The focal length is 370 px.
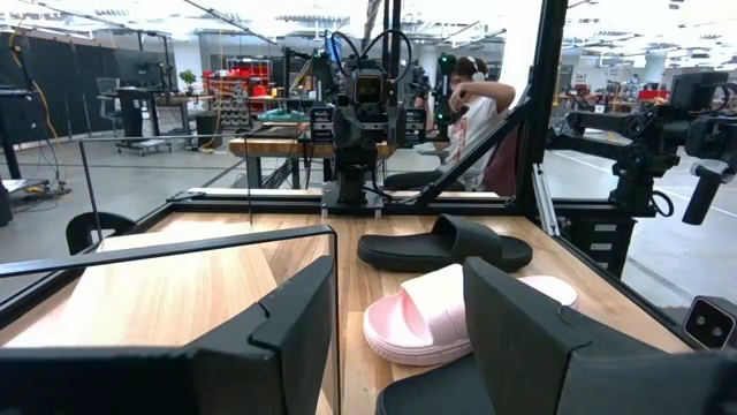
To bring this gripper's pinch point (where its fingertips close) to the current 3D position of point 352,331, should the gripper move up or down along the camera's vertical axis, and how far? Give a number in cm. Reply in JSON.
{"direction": "down", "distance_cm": 11.1}

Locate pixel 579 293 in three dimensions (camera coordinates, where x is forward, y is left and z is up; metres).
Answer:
(0.487, -0.275, -0.108)

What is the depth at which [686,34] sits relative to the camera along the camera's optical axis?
13.276 feet

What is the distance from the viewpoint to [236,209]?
76.9 cm

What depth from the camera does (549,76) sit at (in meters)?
0.696

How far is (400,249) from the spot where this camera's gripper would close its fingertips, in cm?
44.1

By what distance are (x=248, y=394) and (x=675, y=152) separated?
95.1 cm

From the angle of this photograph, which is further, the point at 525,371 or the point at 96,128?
the point at 96,128

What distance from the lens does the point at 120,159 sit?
4.741m

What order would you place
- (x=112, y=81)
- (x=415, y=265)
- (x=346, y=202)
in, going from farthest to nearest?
(x=112, y=81) > (x=346, y=202) > (x=415, y=265)

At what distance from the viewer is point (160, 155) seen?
5.032 m

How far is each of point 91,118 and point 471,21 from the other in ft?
16.281

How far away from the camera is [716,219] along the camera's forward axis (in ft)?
11.288

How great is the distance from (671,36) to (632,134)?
4695 millimetres

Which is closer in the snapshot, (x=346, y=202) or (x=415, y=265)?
(x=415, y=265)

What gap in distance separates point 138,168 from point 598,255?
488.8 centimetres

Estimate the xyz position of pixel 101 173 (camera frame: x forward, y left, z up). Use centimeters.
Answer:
(418.7, 304.8, 42.2)

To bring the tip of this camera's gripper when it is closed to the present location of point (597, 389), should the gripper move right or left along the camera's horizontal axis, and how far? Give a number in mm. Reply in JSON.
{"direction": "right", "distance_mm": 22}

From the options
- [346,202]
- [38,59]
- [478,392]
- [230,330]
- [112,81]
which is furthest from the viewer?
[112,81]

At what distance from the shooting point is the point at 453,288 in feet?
1.251

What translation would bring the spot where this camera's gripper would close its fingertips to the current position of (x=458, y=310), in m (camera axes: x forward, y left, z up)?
(0.250, -0.075, -0.077)

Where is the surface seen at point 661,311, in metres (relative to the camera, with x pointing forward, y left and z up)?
(0.445, -0.351, -0.122)

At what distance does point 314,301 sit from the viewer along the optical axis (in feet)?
0.258

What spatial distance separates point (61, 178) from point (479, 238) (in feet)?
16.411

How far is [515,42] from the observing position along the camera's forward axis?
4.339m

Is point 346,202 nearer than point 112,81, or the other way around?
point 346,202

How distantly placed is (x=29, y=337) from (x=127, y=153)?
550.7cm
